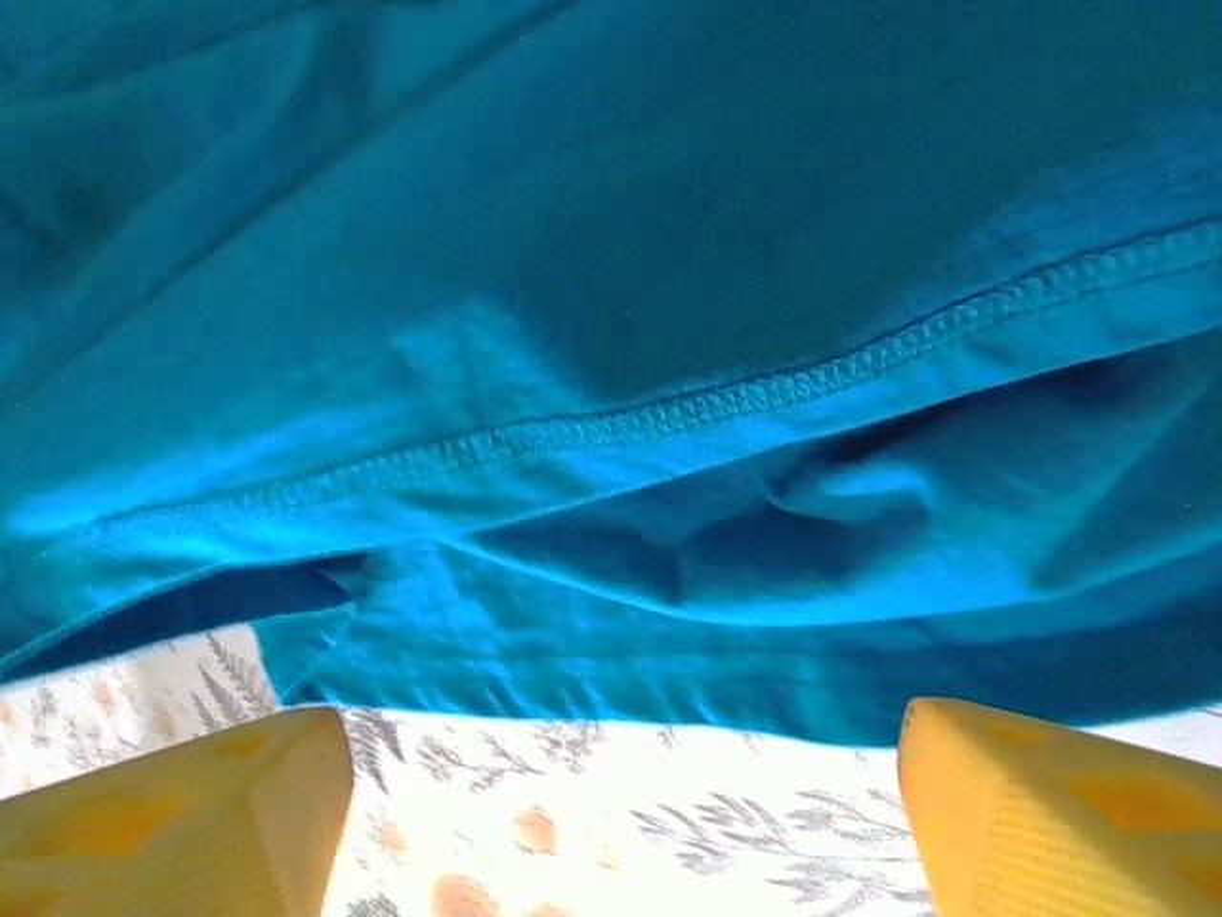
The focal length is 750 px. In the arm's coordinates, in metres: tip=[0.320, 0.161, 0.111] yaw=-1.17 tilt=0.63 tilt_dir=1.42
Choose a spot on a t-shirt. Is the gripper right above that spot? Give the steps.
T-shirt: at (676, 362)
Going straight down, the gripper lands at: (809, 589)
Gap right in the picture ≈ -0.008 m
Gap up in the picture ≈ 0.047 m
Picture right, in the arm's axes = (cos(yaw), sin(yaw)) = (cos(-1.17), sin(-1.17)) = (0.390, -0.921)
Picture up, in the arm's axes = (-sin(yaw), cos(yaw)) = (0.921, 0.390)
Move = gap right × picture right + gap up × picture up = -0.008 × (0.390, -0.921) + 0.047 × (0.921, 0.390) = (0.040, 0.026) m
Goal = tip + move = (0.320, 0.161) + (0.040, 0.026) = (0.360, 0.187) m
Distance to move = √(0.040² + 0.026²) = 0.048 m
Lined up (within 0.02 m)? 0.048 ≥ 0.02, so no
